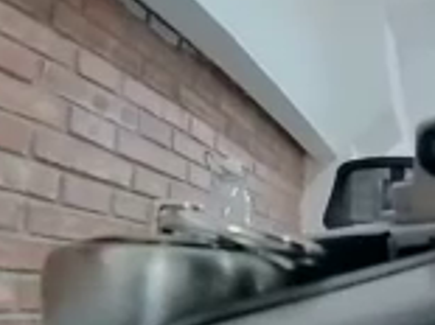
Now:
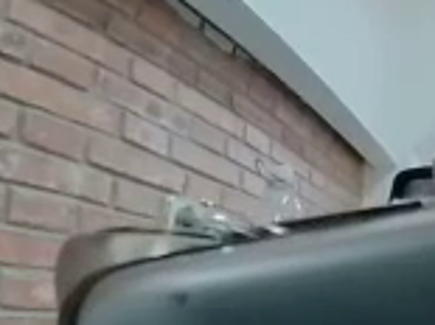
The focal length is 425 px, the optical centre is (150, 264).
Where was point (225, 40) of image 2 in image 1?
[171, 33]
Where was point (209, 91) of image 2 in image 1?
[154, 83]
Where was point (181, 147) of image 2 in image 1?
[128, 140]
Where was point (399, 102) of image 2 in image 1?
[340, 100]
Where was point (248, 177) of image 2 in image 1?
[195, 171]
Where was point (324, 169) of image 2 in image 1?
[268, 161]
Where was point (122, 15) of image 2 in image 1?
[67, 5]
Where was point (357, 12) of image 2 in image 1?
[300, 7]
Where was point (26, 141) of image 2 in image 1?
out of view
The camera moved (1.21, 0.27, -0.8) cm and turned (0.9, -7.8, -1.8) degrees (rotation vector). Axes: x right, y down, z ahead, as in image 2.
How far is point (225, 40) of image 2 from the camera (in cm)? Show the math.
In image 1: (171, 33)
Lens distortion: too large to triangulate
Depth by eye ≈ 85.1 cm
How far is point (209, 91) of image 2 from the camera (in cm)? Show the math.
In image 1: (154, 83)
Lens distortion: too large to triangulate
Depth by eye ≈ 83.2 cm
